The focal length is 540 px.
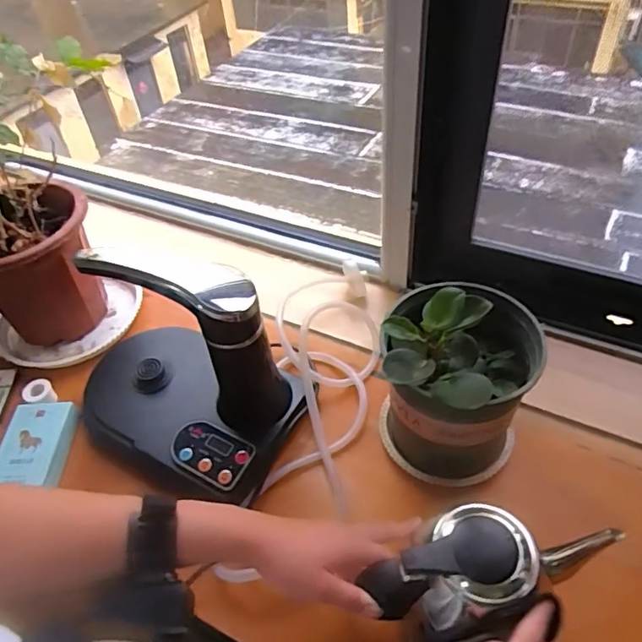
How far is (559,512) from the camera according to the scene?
1.867 ft

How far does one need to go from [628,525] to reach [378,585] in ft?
0.946

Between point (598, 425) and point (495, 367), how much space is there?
6.58 inches

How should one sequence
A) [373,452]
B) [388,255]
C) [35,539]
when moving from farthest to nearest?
[388,255]
[373,452]
[35,539]

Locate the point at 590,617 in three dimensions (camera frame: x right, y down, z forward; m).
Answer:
(0.252, 0.276, 0.506)

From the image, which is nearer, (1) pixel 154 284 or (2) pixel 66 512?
(2) pixel 66 512

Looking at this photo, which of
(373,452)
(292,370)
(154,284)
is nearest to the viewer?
(154,284)

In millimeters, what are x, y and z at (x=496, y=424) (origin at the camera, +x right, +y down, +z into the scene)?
(167, 98, 515)

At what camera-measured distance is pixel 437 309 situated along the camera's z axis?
45.0 centimetres

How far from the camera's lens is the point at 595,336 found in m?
0.689

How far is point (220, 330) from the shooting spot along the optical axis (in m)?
0.522

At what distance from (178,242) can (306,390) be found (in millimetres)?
410

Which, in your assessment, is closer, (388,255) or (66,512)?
(66,512)

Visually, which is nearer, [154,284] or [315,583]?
[315,583]

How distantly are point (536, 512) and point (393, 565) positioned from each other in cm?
21.8

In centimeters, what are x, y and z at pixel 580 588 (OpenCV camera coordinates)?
(25.2, 25.9, 52.6)

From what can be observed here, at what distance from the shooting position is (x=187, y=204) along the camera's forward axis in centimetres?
93.9

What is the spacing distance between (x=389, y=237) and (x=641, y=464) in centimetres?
42.6

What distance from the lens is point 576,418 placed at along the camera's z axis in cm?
62.3

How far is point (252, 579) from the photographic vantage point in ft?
1.668

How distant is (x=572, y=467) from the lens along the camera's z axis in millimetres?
595

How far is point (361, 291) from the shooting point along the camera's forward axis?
78.0 centimetres

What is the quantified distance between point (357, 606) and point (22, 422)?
46.3cm
